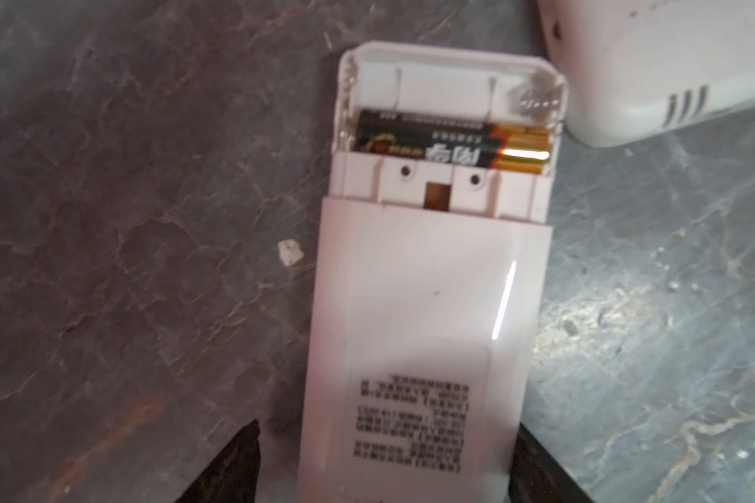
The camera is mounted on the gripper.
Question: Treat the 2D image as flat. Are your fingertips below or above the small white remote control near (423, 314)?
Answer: In the 2D image, the fingertips are below the small white remote control near (423, 314).

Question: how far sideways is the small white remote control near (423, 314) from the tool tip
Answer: Looks like 0.4 inches to the right.

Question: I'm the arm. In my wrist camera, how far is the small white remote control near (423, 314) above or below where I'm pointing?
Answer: It's 1.6 inches up.

